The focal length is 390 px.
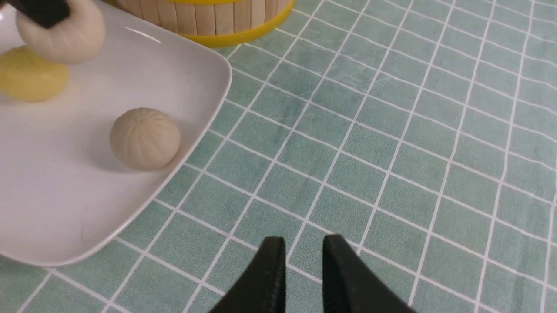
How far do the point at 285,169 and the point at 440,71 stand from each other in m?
0.222

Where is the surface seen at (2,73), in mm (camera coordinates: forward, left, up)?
(310, 223, 71)

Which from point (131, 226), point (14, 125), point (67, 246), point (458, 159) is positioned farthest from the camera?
point (458, 159)

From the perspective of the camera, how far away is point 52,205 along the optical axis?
299 mm

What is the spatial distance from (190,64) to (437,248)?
0.278 metres

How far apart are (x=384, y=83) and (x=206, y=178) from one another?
0.708 ft

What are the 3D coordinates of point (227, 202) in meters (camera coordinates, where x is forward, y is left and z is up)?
(0.323, 0.049, -0.032)

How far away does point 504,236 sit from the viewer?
33.6cm

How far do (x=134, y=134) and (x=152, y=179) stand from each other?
0.041 m

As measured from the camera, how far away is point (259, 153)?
35.3 centimetres

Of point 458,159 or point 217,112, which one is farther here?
point 458,159

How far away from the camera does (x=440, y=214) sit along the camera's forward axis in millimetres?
339

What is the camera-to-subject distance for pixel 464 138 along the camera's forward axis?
0.389 metres

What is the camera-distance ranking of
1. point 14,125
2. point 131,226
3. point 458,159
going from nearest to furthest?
point 131,226 → point 14,125 → point 458,159

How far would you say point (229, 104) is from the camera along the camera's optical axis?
1.244 feet

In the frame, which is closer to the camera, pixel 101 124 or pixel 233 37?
pixel 101 124

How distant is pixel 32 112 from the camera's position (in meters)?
0.341

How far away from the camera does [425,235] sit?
32.7cm

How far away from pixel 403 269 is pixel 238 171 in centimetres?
15.6

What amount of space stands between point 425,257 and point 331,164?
0.109m

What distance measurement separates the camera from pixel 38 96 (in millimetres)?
330

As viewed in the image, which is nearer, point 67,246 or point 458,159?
point 67,246

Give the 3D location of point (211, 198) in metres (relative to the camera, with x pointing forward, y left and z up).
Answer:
(0.324, 0.062, -0.029)
